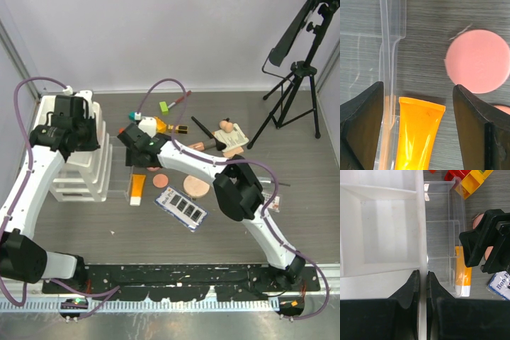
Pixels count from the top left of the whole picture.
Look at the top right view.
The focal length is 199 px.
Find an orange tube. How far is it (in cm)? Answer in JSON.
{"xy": [418, 135], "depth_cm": 19.0}
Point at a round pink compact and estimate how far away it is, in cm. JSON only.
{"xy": [478, 60], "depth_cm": 16.6}
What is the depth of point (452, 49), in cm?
16.8
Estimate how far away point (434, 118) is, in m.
0.19
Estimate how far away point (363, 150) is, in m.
0.10
